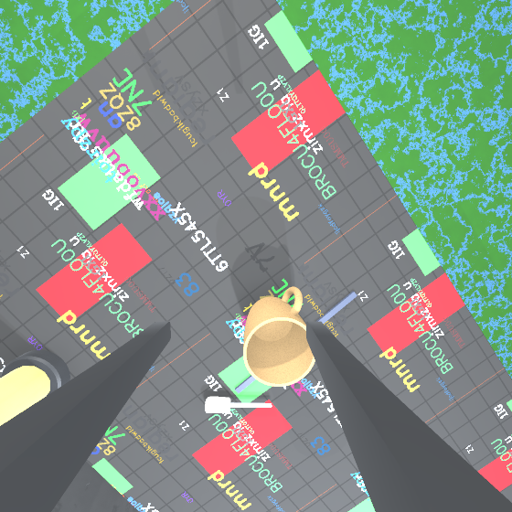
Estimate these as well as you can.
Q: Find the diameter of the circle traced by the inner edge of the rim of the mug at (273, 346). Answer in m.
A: 0.082
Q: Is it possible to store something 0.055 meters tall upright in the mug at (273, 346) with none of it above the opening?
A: Yes.
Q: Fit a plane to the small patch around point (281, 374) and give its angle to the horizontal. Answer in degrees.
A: 89
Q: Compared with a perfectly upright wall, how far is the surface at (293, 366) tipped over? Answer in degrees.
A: 1
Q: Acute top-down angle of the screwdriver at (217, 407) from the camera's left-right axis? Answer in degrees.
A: 3
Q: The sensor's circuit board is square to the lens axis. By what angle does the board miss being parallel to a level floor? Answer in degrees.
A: 7
